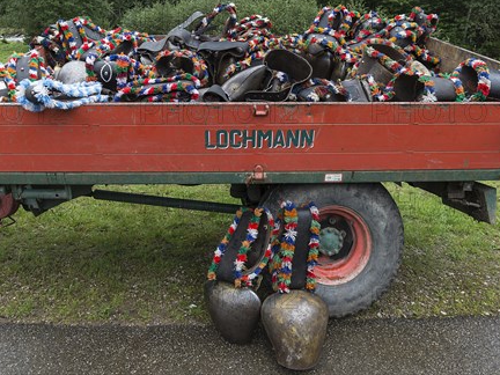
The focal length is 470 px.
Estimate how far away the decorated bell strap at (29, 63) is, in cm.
358.6
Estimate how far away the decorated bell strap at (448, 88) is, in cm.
328.1
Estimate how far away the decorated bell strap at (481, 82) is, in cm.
335.7
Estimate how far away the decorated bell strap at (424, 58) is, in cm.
452.0
